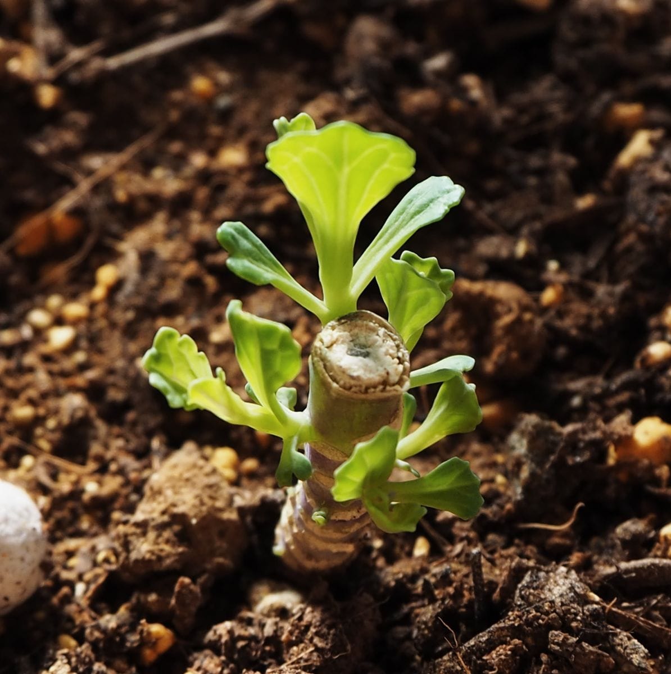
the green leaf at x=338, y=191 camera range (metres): 0.176
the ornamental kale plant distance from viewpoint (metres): 0.184
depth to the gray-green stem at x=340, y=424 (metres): 0.187
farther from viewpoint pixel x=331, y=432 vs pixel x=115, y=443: pixel x=115, y=443
